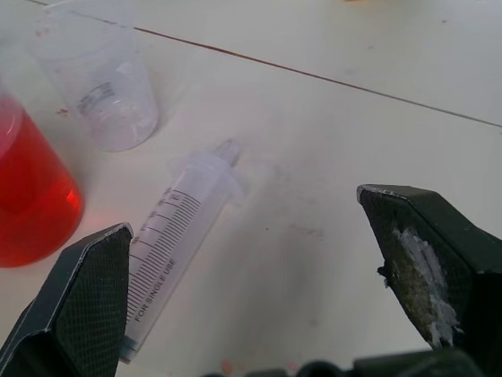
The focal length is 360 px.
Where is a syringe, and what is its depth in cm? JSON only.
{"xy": [171, 248], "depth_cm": 19.9}
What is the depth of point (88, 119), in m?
0.24
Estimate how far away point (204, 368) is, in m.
0.17
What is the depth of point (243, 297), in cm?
19.1
